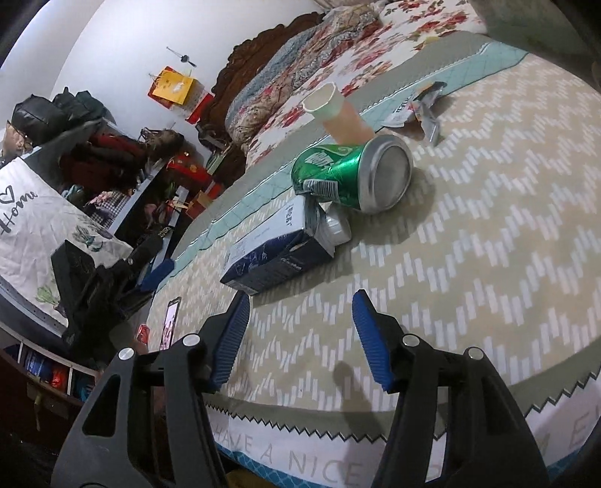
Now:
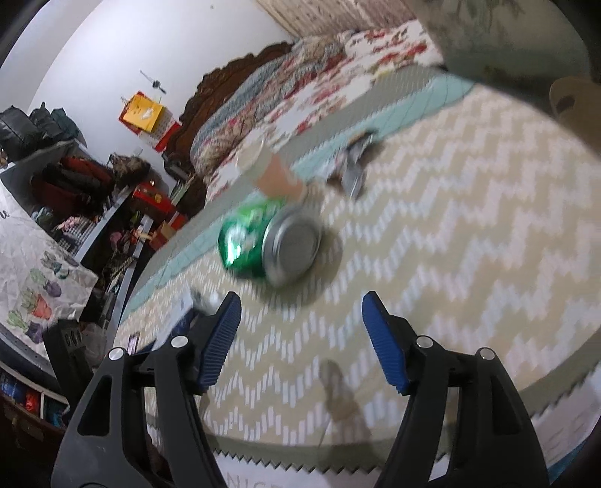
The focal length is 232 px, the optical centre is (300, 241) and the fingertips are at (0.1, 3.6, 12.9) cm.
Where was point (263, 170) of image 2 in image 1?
[335, 112]
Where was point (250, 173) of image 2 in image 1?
[323, 114]
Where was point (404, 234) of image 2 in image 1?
[492, 177]
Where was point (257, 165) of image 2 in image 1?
[331, 106]
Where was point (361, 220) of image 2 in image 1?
[445, 164]
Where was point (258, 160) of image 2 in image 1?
[331, 101]
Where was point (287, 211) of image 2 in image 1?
[382, 137]
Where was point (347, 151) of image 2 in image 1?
[418, 100]
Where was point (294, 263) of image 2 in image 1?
[384, 197]
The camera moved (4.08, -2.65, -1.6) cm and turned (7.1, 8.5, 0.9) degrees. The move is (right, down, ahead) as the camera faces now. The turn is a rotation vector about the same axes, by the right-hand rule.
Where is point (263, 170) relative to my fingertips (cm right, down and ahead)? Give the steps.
Match in image 1: (335, 112)
Lens distortion: too large to triangulate
Depth ≈ 22.5 cm
Right of the camera ≈ -3.8 cm
Down from the camera ≈ -7.1 cm
From the fingertips = (right, down, depth) - fingertips = (-3.8, -7.1, 22.5) - (0.1, 3.6, 12.9) = (-3.9, -10.7, 9.6) cm
Is that point where the fingertips would close? no
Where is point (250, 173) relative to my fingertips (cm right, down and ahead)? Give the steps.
Match in image 1: (323, 114)
Lens distortion: too large to triangulate
Depth ≈ 22.4 cm
Right of the camera ≈ -5.0 cm
Down from the camera ≈ -6.9 cm
From the fingertips = (right, down, depth) - fingertips = (-5.0, -6.9, 22.4) - (0.1, 3.6, 12.9) = (-5.1, -10.5, 9.5) cm
Is that point where the fingertips would close? no
